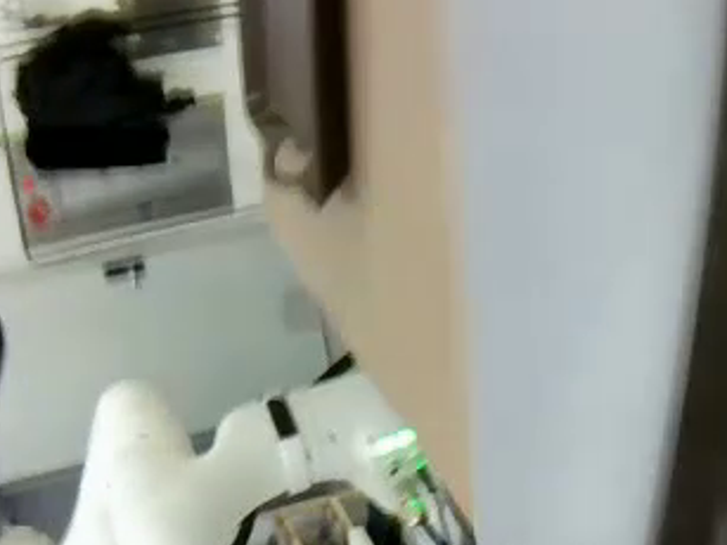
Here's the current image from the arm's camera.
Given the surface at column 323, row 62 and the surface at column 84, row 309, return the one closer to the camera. surface at column 323, row 62
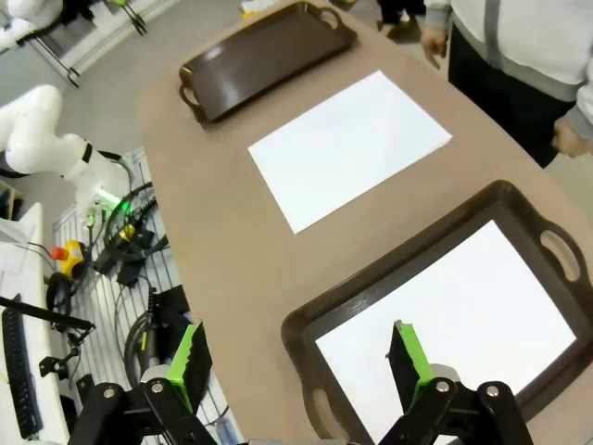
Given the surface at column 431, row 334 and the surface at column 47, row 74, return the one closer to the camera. surface at column 431, row 334
